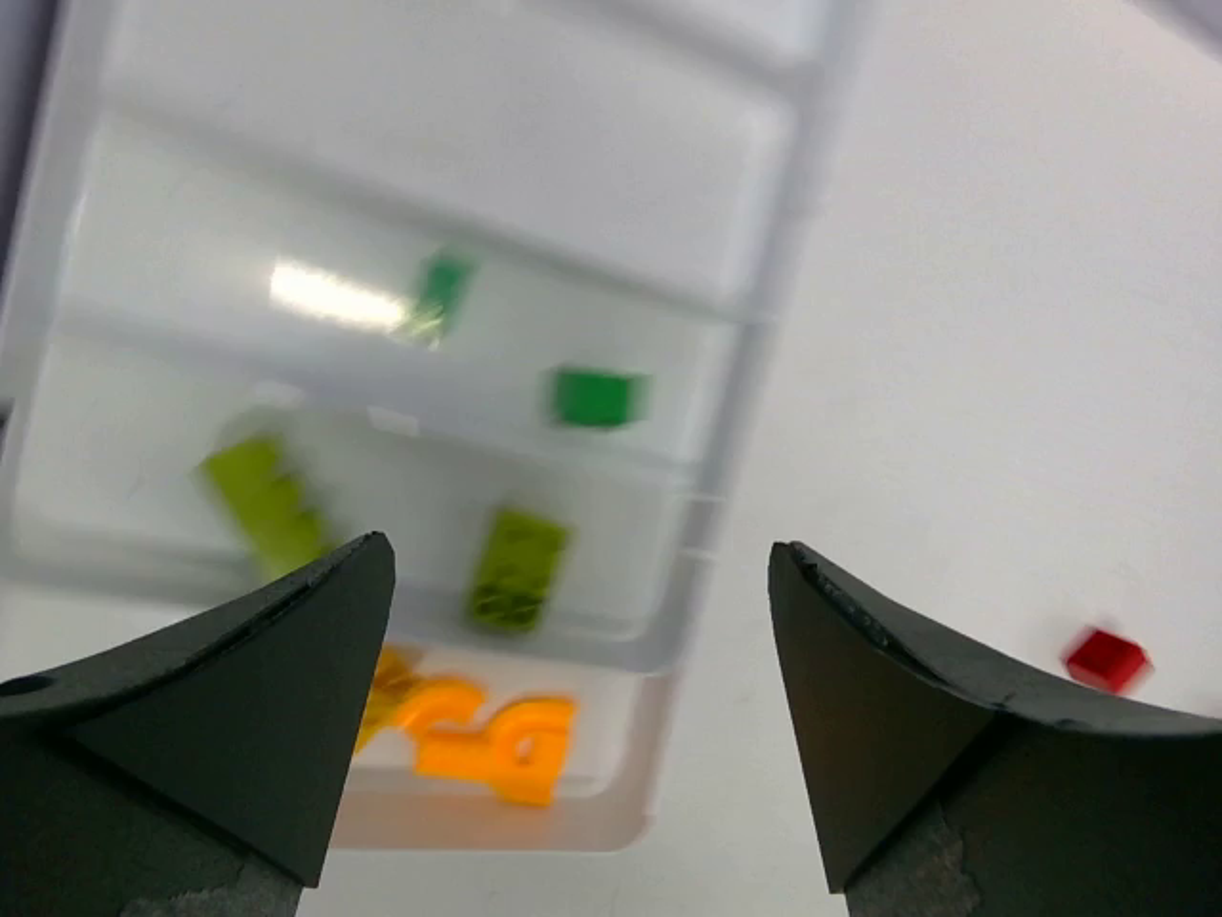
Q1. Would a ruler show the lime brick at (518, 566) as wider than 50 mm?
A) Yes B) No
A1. B

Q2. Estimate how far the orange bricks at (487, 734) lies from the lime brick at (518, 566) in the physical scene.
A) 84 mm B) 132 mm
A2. A

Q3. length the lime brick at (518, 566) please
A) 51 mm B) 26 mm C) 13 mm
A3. A

